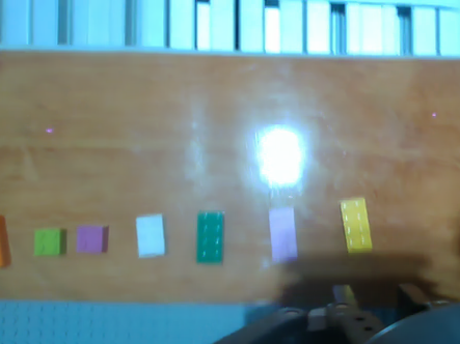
How broad is the purple block at pixel (91, 233)? Round it.
2 cm
how far apart the purple block at pixel (91, 233) and the dark green block at pixel (211, 218)
A) 4 cm
B) 8 cm
B
How far does the camera sit from the dark green block at pixel (211, 218)?
A) 61 cm
B) 30 cm
C) 126 cm
B
Could you estimate how far the purple block at pixel (91, 233) is from the camera?
A) 30 cm
B) 15 cm
A
